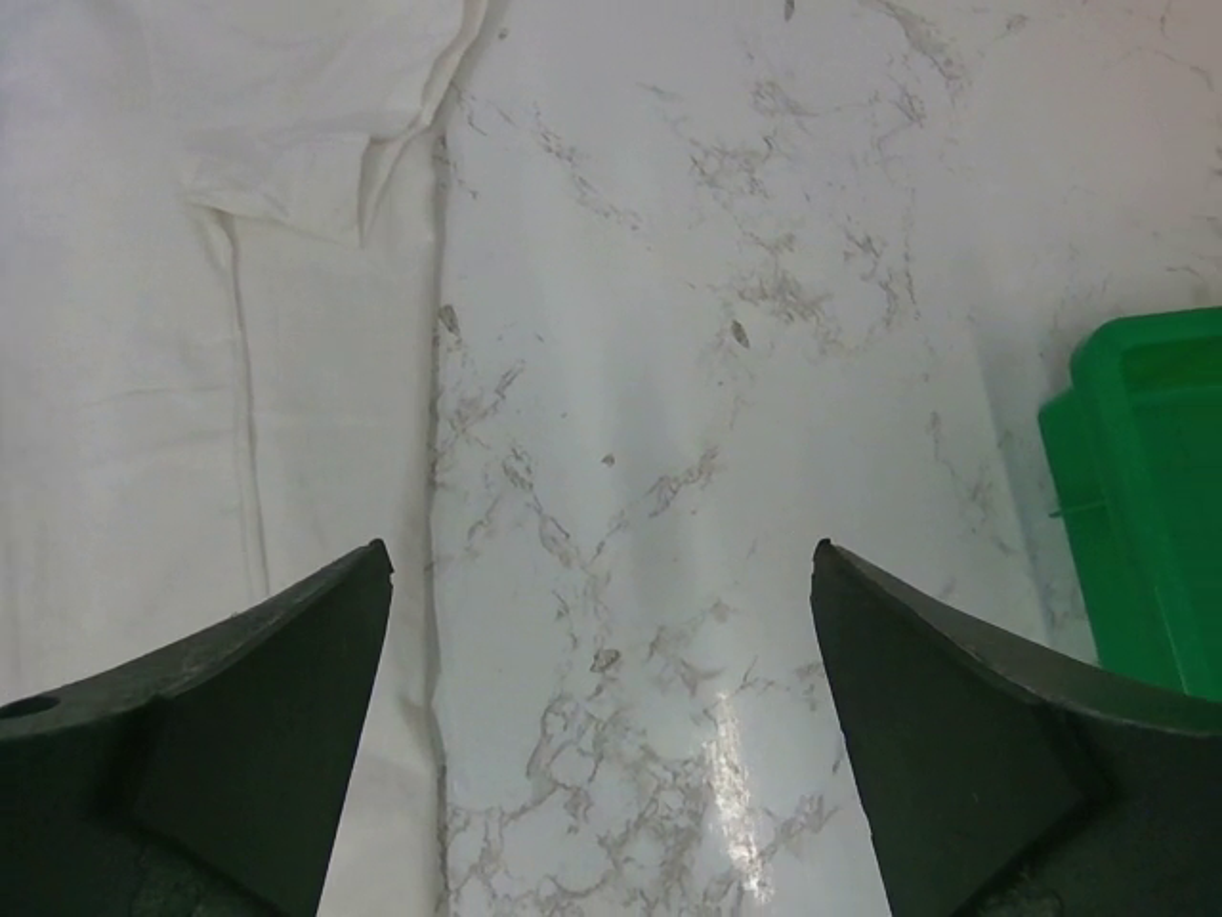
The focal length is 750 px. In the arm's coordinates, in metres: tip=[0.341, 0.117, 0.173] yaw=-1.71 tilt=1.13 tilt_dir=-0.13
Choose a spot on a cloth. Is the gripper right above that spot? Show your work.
Cloth: pixel (218, 239)
Spot straight below the gripper: (611, 613)
Offset right in the picture ~ -0.174 m
Offset up in the picture ~ 0.165 m
Picture right, in the arm's axes = (cos(yaw), sin(yaw)) = (cos(-1.71), sin(-1.71)) = (-0.139, -0.990)
Picture up, in the arm's axes = (-sin(yaw), cos(yaw)) = (0.990, -0.139)
Move = offset right * picture right + offset up * picture up = -0.174 * (-0.139, -0.990) + 0.165 * (0.990, -0.139) = (0.188, 0.149) m
Target = tip + move = (0.341, 0.117) + (0.188, 0.149) = (0.529, 0.266) m
Length of the move = sqrt(0.188**2 + 0.149**2) = 0.240 m
Lined up (within 0.02 m)? 0.240 >= 0.02, so no
